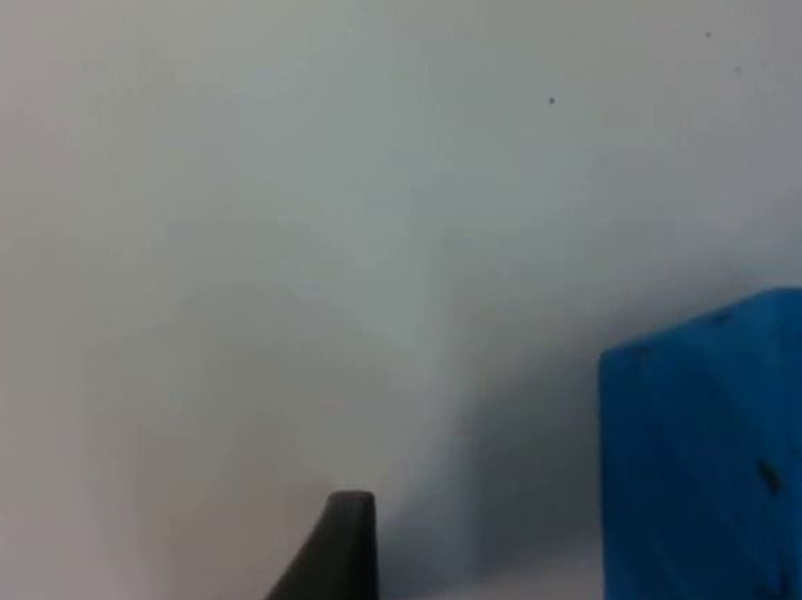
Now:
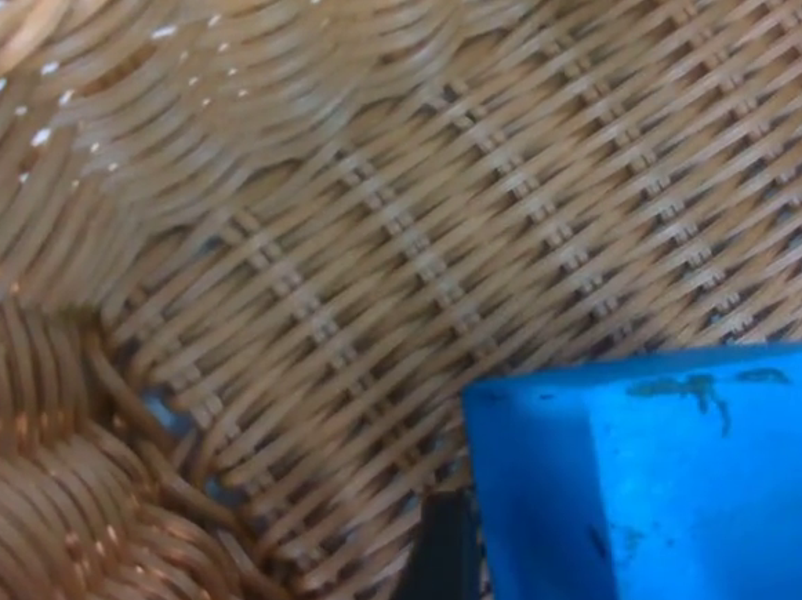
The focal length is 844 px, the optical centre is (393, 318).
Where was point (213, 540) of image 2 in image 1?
out of view
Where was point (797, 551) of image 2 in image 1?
out of view
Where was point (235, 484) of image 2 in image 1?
out of view
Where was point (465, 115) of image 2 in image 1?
out of view
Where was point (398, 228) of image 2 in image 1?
out of view
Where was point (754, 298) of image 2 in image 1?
out of view
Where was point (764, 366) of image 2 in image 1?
out of view
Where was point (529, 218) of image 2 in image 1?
out of view
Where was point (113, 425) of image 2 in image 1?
out of view
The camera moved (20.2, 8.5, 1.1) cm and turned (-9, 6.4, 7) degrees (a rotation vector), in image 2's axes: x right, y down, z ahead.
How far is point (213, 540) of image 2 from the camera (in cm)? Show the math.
Same point in image 1: out of view, so can't triangulate
Estimated depth ≈ 14.0 cm
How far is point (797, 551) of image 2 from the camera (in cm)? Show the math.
Same point in image 1: out of view, so can't triangulate
Estimated depth ≈ 10.8 cm
